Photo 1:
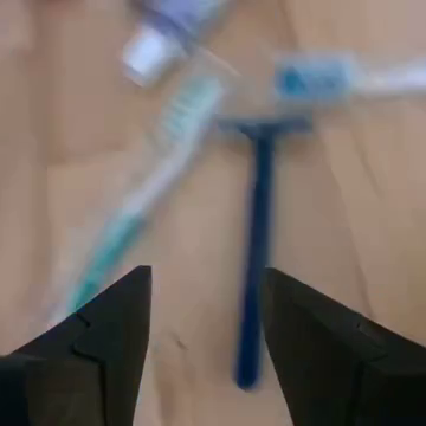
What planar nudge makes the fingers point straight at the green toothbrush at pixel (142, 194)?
2.7 cm to the left and 0.1 cm up

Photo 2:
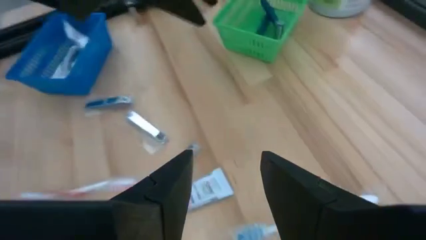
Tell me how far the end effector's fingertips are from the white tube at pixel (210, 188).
15.9 cm

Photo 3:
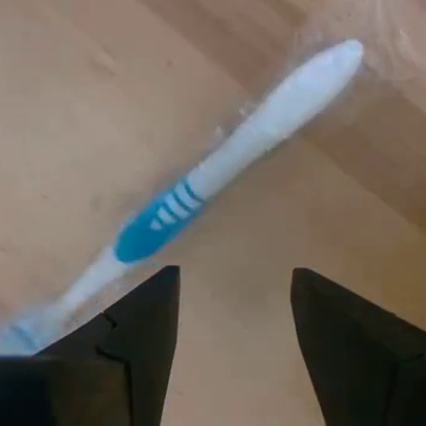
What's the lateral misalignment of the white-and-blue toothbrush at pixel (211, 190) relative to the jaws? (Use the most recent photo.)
0.9 cm to the left

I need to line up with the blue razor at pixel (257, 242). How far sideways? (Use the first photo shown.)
2.4 cm to the right

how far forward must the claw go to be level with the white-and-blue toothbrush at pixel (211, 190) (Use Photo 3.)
1.5 cm

